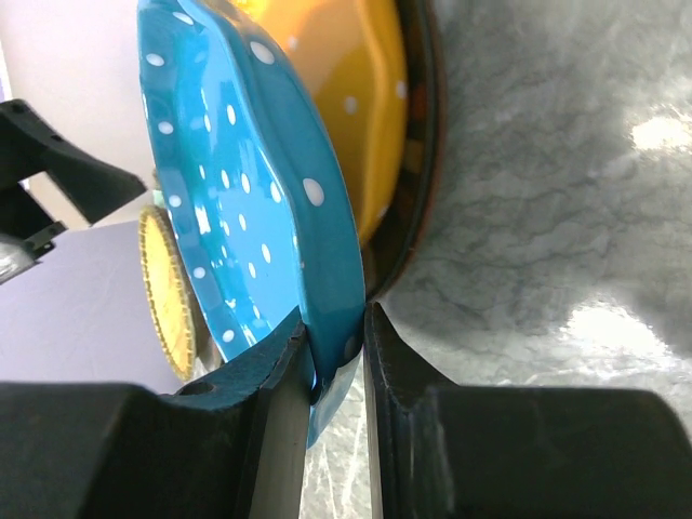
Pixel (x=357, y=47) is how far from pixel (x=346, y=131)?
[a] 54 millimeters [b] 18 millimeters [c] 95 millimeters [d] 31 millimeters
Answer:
d
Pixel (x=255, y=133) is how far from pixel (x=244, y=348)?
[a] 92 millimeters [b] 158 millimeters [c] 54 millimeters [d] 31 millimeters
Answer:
b
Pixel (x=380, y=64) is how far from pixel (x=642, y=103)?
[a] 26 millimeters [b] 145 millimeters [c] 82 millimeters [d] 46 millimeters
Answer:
c
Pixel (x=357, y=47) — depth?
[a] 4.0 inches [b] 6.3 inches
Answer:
b
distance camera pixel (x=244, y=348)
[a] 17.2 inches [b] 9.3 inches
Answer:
b
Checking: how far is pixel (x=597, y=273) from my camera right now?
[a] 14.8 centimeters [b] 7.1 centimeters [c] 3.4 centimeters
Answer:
a
